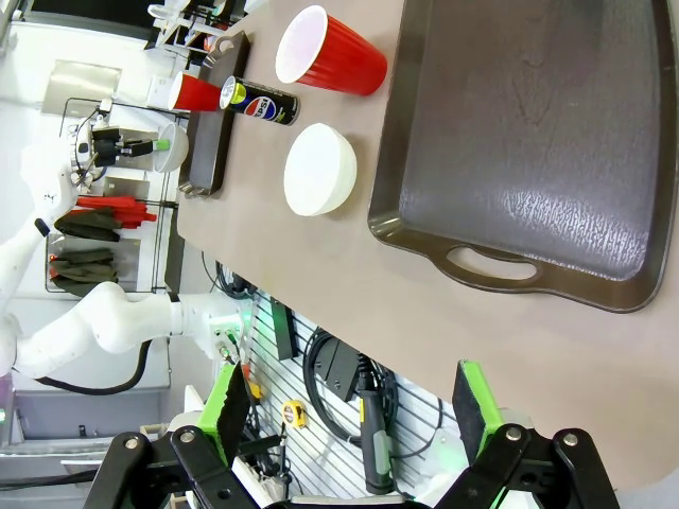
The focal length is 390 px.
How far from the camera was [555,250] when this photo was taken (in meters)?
0.272

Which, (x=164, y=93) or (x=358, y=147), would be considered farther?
(x=164, y=93)

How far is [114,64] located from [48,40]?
88.5 centimetres

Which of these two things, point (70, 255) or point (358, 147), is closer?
point (358, 147)

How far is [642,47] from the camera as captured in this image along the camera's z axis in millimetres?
199

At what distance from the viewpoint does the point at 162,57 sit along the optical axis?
351.6 centimetres

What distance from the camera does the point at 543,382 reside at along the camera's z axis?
0.273m

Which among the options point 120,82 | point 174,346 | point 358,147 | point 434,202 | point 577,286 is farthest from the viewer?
point 174,346

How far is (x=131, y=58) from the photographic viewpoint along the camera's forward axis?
3322 mm

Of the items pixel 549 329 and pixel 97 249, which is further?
pixel 97 249

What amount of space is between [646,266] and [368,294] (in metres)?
0.293

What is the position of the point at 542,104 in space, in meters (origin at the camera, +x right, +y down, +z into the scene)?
(0.166, -0.133, 0.275)

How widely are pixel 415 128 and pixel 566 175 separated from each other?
173 millimetres

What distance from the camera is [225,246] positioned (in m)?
0.763

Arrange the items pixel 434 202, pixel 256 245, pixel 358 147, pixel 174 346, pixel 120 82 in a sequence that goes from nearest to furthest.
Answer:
1. pixel 434 202
2. pixel 358 147
3. pixel 256 245
4. pixel 120 82
5. pixel 174 346

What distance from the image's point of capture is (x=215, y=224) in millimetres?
808

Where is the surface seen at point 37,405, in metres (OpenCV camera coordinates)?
(-4.015, 1.863, 3.643)

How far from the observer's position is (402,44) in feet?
1.222

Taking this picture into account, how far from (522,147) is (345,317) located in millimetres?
281

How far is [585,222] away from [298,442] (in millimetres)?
764

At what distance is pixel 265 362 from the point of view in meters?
0.910

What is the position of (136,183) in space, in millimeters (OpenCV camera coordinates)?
(-2304, -877, 3782)

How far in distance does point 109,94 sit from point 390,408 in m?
4.310
